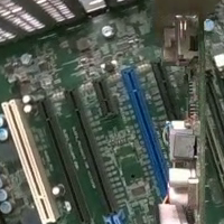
<question>Quick one: depth of point (212, 71) (centimetres)? Format: JSON</question>
<answer>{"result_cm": 28.5}</answer>
<question>what depth is point (16, 64) at
I need it in centimetres. Format: JSON</question>
<answer>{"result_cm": 30.9}</answer>
<question>distance point (71, 42) and point (212, 71)
I need it in centimetres. Format: JSON</question>
<answer>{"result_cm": 9.7}</answer>
